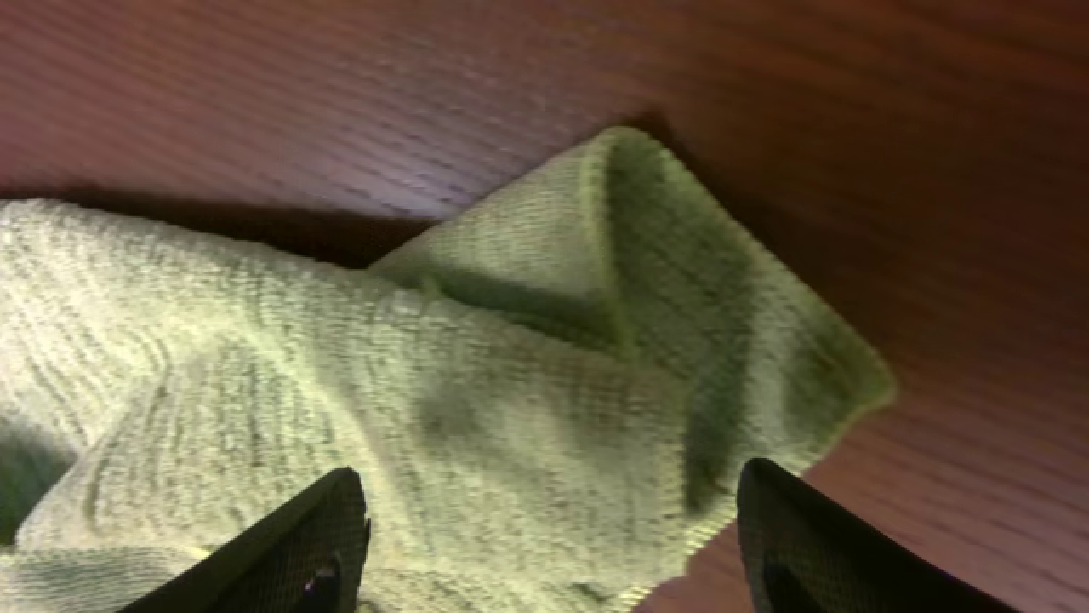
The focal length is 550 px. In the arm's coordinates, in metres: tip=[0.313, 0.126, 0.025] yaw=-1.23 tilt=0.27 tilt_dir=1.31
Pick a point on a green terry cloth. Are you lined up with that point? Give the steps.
Green terry cloth: pixel (547, 373)
Spot straight below the gripper: (560, 448)
Gap right in the picture ~ -0.003 m
Gap up in the picture ~ 0.016 m
Picture right, in the arm's axes = (cos(yaw), sin(yaw)) = (cos(-1.23), sin(-1.23)) = (0.334, -0.942)
Picture up, in the arm's axes = (-sin(yaw), cos(yaw)) = (0.942, 0.334)
Move = gap right * picture right + gap up * picture up = -0.003 * (0.334, -0.942) + 0.016 * (0.942, 0.334) = (0.014, 0.008) m
New position = tip + move = (0.313, 0.126) + (0.014, 0.008) = (0.327, 0.134) m
Distance to move = sqrt(0.014**2 + 0.008**2) = 0.016 m
Lined up (within 0.02 m)? 0.016 < 0.02, so yes
